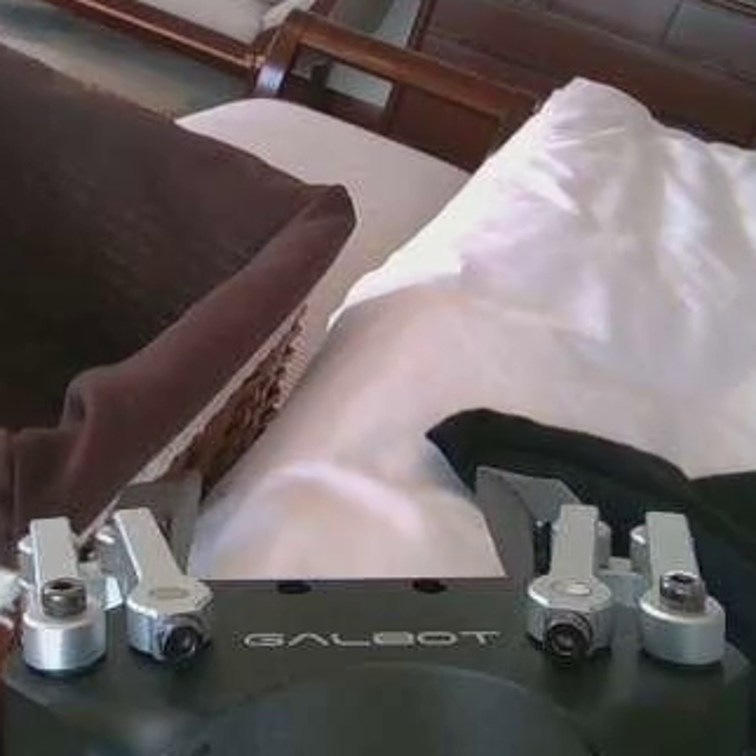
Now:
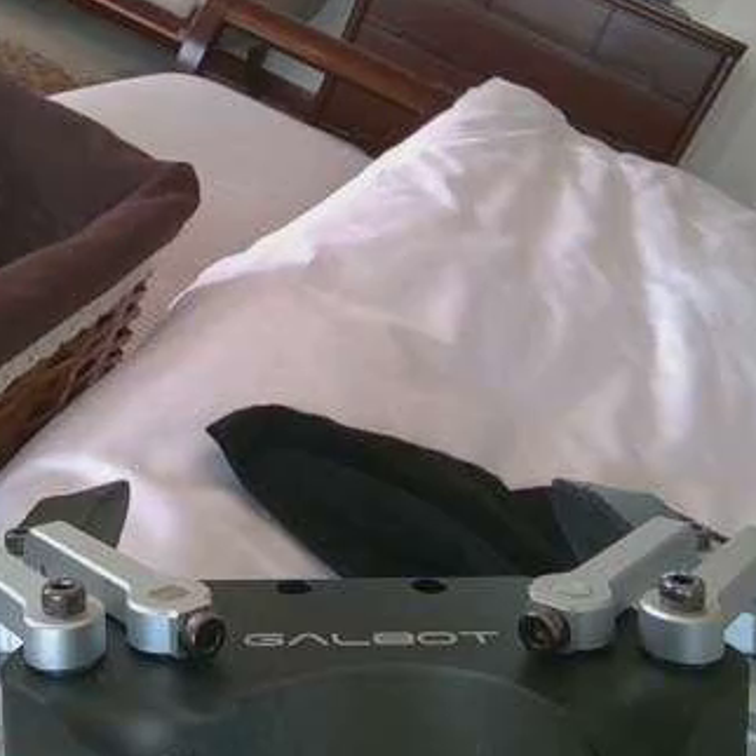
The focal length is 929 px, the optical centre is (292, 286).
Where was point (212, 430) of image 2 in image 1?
[431, 436]
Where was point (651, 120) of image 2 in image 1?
[729, 107]
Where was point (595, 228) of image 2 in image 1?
[707, 221]
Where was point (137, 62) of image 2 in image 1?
[203, 91]
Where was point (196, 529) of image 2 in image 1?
[441, 524]
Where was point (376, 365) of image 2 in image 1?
[549, 365]
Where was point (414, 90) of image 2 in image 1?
[494, 95]
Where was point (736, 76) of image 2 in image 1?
out of view
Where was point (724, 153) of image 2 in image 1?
out of view
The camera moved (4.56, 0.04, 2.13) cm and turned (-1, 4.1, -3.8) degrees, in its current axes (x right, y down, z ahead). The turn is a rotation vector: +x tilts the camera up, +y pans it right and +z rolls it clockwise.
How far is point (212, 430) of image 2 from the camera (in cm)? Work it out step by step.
Match in image 1: (431, 436)
Lens distortion: small
Without the rotation = (431, 436) rotated by (1, -4.1, 3.8) degrees = (354, 425)
Disparity in x = 354 − 212 = 142 px
Pixels from centre = 354 − 292 = 62 px
Depth = (focal length × move right − pixels from centre × move ahead) ÷ disparity = (929 × 4.56 − 62 × 2.13) ÷ 142 = (4236.24 − 132.06) ÷ 142 = 4104.18 ÷ 142 = 28.9 cm
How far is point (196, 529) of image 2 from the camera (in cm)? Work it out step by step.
Match in image 1: (441, 524)
Lens distortion: small
Without the rotation = (441, 524) rotated by (1, -4.1, 3.8) degrees = (358, 512)
Disparity in x = 358 − 196 = 162 px
Pixels from centre = 358 − 292 = 66 px
Depth = (focal length × move right − pixels from centre × move ahead) ÷ disparity = (929 × 4.56 − 66 × 2.13) ÷ 162 = (4236.24 − 140.58) ÷ 162 = 4095.66 ÷ 162 = 25.3 cm
